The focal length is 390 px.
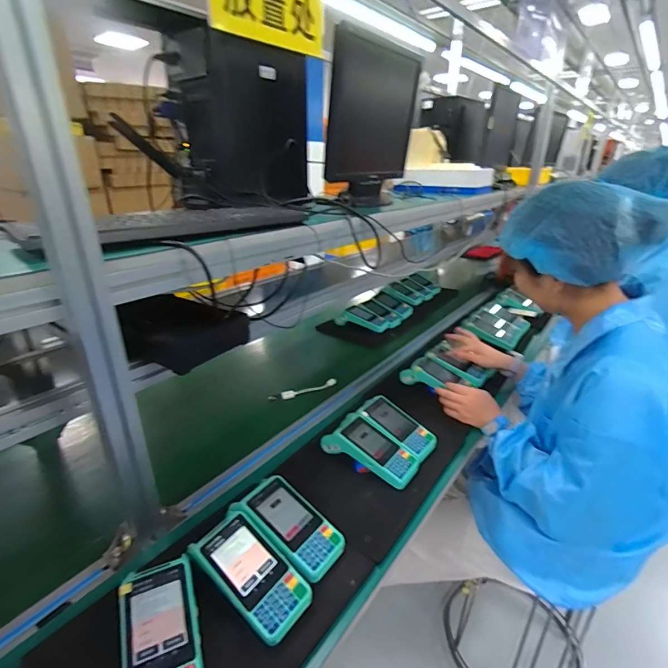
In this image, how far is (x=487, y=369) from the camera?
1005 millimetres

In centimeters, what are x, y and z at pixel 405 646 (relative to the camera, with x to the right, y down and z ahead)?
(21.1, 92.1, 116.1)

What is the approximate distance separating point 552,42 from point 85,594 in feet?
7.67

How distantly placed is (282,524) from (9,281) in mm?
458

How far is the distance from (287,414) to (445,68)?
1999 mm

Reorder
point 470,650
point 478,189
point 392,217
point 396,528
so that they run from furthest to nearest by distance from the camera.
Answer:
1. point 478,189
2. point 470,650
3. point 392,217
4. point 396,528

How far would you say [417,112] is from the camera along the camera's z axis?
1.70 m

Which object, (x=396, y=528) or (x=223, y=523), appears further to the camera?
(x=396, y=528)

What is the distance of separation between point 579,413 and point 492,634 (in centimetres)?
87.4

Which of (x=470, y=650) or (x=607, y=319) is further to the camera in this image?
(x=470, y=650)

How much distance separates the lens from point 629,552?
694 mm

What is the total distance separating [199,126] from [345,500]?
827 millimetres

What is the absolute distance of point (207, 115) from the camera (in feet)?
2.78

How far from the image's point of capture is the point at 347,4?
165.0cm

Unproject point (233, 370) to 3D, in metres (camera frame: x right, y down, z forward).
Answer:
(-0.326, 0.118, 1.278)

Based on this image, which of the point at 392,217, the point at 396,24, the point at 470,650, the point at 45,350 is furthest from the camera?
the point at 396,24

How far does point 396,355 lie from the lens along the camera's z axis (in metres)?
1.17

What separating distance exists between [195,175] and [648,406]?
3.207 ft

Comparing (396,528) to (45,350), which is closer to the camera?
(396,528)

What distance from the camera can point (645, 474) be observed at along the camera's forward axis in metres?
0.62

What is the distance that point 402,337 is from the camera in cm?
133.2

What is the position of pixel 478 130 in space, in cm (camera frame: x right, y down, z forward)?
(62.2, -87.6, 169.3)

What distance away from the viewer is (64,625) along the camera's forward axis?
49.2 cm
